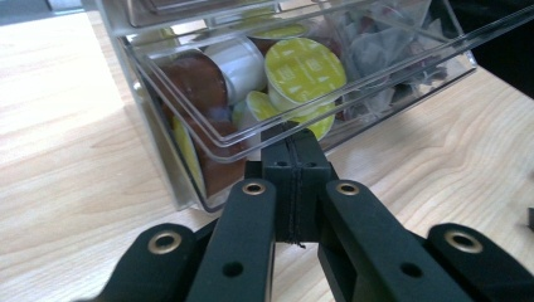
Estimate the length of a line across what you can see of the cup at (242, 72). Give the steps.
Real size ~ 3.5 cm
Edges: (227, 42), (251, 90)
Size in the image = sqrt((251 - 227)**2 + (90 - 42)**2) = 54 px
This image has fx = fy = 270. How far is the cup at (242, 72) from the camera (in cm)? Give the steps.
Distance = focal length * real size / size in the image = 270 * 3.5 / 54 = 17.5 cm
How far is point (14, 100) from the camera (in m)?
0.246
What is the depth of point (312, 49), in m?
0.182
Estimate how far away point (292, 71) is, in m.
0.170
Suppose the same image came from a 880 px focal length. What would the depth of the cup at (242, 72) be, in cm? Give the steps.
Distance = focal length * real size / size in the image = 880 * 3.5 / 54 = 57.0 cm
